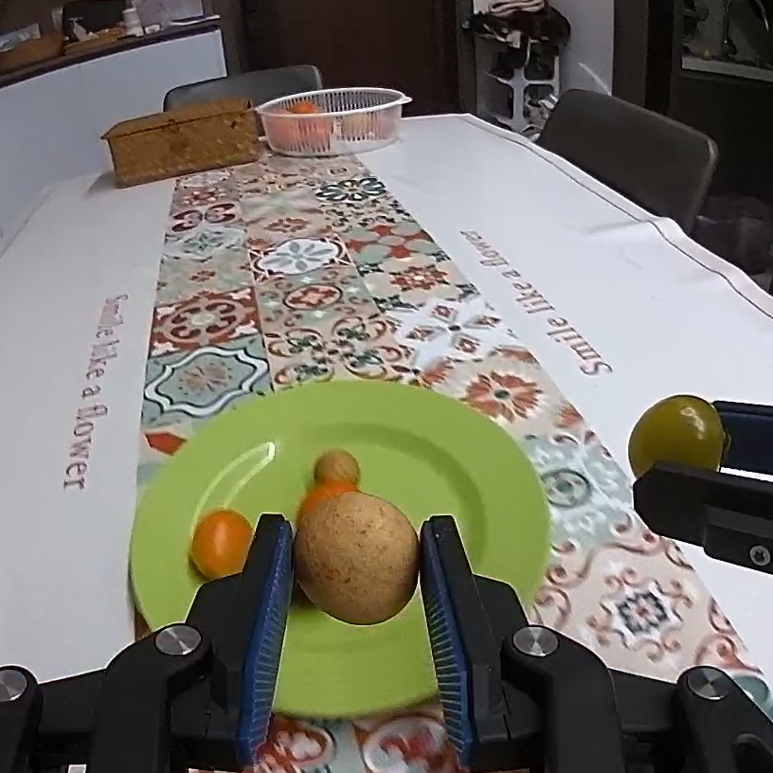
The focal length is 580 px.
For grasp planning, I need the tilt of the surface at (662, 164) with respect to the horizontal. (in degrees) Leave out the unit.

65

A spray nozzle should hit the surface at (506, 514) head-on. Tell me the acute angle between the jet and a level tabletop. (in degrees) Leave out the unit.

71

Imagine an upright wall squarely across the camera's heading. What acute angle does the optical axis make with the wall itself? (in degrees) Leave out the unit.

52

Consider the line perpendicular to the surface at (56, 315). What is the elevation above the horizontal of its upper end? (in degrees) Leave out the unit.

90

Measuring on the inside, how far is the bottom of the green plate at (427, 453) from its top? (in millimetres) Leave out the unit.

16

